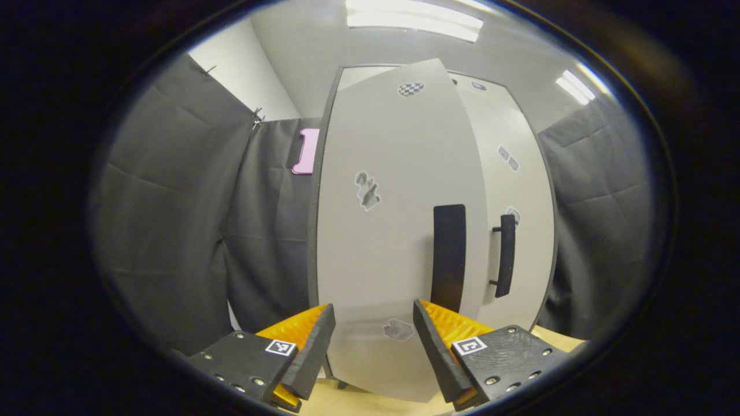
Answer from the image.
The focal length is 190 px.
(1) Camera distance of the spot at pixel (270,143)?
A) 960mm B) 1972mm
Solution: A) 960mm
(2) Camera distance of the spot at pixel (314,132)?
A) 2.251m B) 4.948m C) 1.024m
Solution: C) 1.024m
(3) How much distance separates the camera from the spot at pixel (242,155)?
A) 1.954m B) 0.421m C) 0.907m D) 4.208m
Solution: C) 0.907m
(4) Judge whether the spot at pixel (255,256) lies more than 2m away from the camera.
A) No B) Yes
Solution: A) No
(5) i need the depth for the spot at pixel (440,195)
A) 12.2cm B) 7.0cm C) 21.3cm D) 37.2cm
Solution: C) 21.3cm
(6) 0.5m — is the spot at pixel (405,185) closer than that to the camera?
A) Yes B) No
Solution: A) Yes
